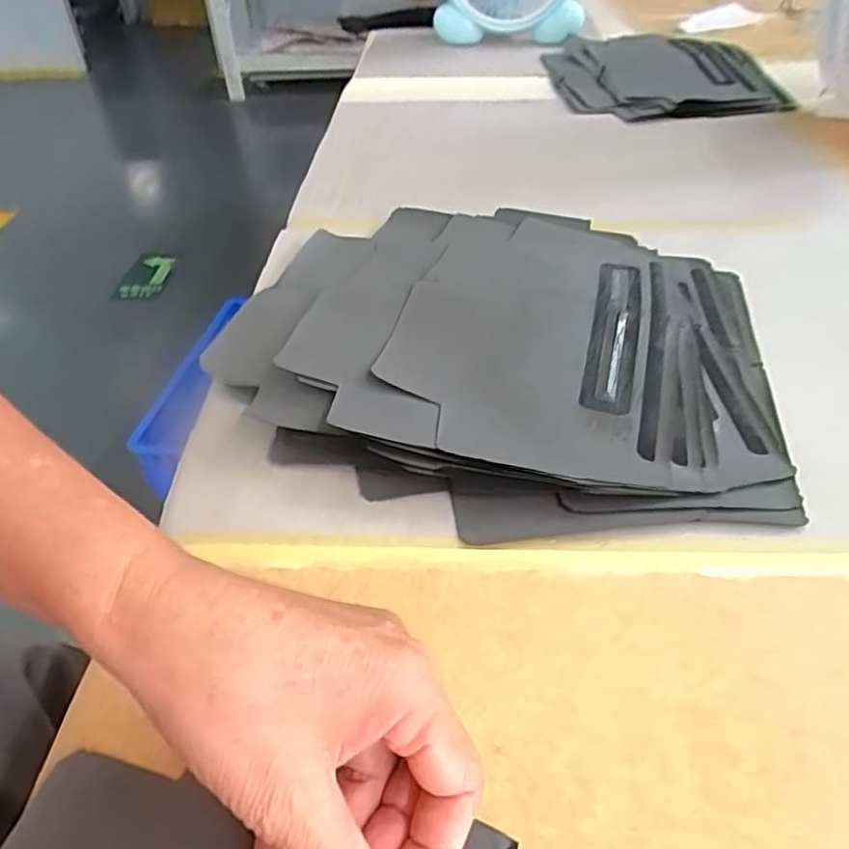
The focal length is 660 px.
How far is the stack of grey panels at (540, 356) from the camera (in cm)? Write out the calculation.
Edges: (206, 372), (767, 372)
Real span ≈ 37.0 cm
Span in pixels = 767 - 206 = 561 px
Depth = focal length * real span / span in pixels = 660 * 37.0 / 561 = 43.5 cm
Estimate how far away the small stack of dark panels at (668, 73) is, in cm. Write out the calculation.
Edges: (551, 84), (769, 77)
Real span ≈ 27.4 cm
Span in pixels = sqrt((769 - 551)^2 + (84 - 77)^2) = 218 px
Depth = focal length * real span / span in pixels = 660 * 27.4 / 218 = 83.0 cm
